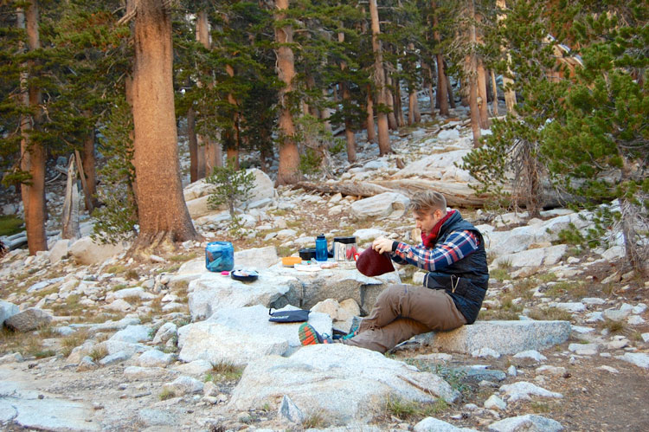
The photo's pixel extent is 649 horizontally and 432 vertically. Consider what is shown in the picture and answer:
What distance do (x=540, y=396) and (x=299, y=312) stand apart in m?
2.47

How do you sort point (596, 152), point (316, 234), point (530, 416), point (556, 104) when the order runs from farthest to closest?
point (316, 234) → point (556, 104) → point (596, 152) → point (530, 416)

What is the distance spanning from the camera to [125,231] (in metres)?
12.1

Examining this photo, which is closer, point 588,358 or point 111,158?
point 588,358

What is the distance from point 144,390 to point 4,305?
4.11 meters

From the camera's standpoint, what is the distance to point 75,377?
14.3ft

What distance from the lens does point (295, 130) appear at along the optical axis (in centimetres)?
1947

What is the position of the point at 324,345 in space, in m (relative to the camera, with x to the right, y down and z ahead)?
(0.00, 0.99, 4.07)

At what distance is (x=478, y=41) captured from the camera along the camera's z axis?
2164cm

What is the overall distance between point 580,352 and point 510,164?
5.98 metres

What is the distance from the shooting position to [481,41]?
72.8ft

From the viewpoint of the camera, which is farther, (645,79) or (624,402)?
(645,79)

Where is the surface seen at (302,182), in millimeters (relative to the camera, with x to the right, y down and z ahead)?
(-756, -1156, 18328)

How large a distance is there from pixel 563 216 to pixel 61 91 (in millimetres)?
14530

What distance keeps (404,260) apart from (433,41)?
97.0ft

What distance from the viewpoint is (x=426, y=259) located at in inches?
175

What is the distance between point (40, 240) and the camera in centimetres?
1700

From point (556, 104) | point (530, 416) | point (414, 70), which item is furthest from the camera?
point (414, 70)

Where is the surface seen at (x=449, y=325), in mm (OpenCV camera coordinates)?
(1079, 948, 4613)

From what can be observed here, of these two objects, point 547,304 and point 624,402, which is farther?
point 547,304

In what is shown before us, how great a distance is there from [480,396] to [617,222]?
323 cm

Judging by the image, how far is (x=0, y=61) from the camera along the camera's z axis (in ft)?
52.8

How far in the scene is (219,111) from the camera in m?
20.0
